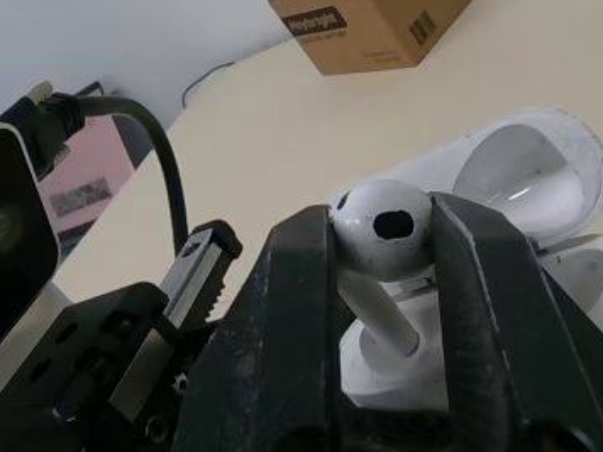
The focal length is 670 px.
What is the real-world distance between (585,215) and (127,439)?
0.10m

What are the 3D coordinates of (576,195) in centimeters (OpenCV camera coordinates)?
(3.8, -0.4, 9.1)

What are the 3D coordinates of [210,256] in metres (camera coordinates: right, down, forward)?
(-0.023, 0.007, 0.170)

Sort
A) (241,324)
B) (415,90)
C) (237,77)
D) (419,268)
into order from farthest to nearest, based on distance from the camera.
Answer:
(237,77) > (415,90) > (419,268) > (241,324)

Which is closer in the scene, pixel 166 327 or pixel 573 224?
pixel 573 224

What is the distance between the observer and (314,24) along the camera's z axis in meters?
0.56

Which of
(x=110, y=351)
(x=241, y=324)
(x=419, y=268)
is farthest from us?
(x=110, y=351)

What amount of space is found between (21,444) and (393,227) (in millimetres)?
87

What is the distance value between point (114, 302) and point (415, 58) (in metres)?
0.42

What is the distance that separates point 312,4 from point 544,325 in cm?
50.9

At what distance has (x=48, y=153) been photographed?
0.519 ft

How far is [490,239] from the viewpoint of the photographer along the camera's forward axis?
0.259 feet

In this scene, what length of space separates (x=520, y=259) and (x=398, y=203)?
2.6 centimetres

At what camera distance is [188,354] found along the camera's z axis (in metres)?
0.15

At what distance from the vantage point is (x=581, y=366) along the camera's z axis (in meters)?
0.06

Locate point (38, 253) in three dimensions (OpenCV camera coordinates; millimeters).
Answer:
(-56, 6, 144)

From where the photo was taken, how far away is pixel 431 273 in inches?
3.95

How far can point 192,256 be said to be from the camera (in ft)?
0.56

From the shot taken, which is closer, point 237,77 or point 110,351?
point 110,351

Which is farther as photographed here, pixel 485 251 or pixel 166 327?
pixel 166 327

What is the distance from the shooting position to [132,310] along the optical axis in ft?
0.48

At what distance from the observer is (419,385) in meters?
0.11
